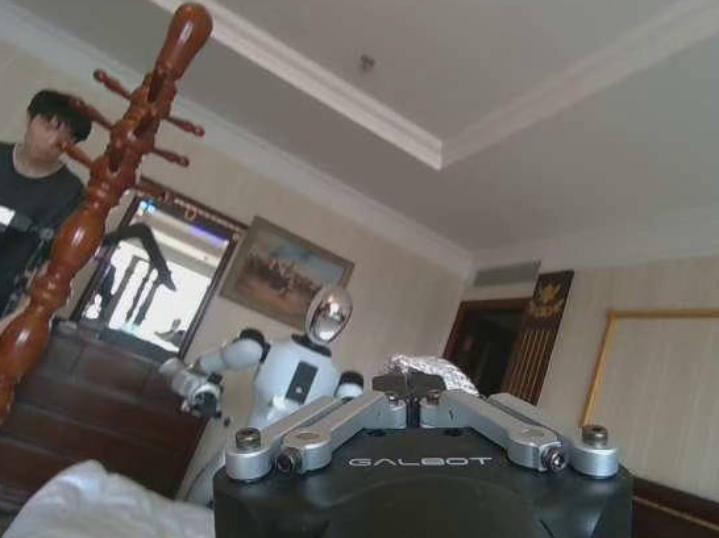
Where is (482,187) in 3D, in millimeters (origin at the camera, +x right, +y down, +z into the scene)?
(759, -501, 3157)

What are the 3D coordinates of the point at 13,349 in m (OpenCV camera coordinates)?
(-0.679, 0.158, 1.038)

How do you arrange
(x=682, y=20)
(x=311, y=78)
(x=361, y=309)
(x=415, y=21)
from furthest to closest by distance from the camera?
(x=361, y=309) → (x=311, y=78) → (x=415, y=21) → (x=682, y=20)

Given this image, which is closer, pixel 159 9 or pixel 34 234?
pixel 34 234

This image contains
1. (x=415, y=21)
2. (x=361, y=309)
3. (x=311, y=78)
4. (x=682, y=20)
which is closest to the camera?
(x=682, y=20)

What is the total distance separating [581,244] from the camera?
3225 millimetres

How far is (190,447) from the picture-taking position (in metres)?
2.97

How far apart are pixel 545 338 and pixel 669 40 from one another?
1857mm

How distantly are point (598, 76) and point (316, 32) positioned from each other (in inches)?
52.64

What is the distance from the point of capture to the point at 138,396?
288.6 centimetres

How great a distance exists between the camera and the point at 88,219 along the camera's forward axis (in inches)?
43.58

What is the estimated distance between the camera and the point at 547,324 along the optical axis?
3.17m

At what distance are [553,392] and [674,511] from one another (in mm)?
963

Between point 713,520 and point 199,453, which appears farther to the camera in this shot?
point 199,453

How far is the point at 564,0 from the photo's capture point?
71.80 inches

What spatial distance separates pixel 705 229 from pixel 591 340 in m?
0.80

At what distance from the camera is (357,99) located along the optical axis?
2920 millimetres

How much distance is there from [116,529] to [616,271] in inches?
105.23

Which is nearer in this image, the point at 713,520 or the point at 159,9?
the point at 713,520

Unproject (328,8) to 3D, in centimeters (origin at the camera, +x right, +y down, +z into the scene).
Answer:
(-13.8, -118.6, 234.6)

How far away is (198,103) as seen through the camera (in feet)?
11.54

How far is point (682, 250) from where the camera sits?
2530mm

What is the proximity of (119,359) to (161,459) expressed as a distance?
605 millimetres
